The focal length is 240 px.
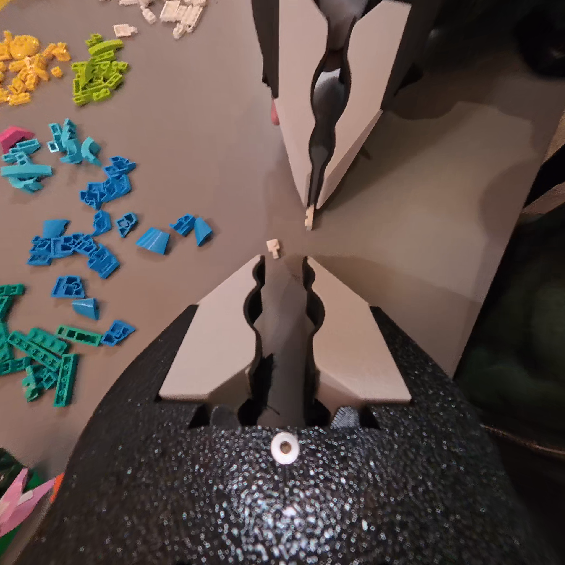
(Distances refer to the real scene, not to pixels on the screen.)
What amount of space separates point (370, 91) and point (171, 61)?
8.60 inches

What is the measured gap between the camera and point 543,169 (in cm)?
33.9

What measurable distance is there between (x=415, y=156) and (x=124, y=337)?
9.87 inches

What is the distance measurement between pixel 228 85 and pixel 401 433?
0.281 meters

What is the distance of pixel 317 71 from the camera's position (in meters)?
0.127

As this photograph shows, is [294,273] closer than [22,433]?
Yes

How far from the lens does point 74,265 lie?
0.183m

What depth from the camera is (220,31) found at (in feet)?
0.782

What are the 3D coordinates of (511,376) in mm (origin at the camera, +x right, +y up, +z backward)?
(120, -49, -125)

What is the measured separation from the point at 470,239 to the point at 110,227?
26.5 centimetres

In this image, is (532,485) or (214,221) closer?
(532,485)

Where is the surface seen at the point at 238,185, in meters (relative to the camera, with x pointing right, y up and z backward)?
(-0.035, 0.077, -0.189)

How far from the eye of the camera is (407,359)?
74mm

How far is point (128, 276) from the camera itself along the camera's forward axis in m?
0.176

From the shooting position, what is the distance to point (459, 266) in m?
0.158

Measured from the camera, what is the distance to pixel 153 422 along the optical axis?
5.8cm

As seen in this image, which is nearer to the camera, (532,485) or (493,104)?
(532,485)

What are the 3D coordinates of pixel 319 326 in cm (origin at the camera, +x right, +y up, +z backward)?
(1.3, -1.6, -8.5)

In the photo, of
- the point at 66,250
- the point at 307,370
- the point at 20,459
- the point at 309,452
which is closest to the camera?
the point at 309,452

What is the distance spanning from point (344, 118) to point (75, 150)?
226 mm

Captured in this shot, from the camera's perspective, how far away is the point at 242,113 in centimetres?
20.8

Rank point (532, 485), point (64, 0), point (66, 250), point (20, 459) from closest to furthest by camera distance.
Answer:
point (532, 485) < point (20, 459) < point (66, 250) < point (64, 0)

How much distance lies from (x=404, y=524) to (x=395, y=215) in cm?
16.9
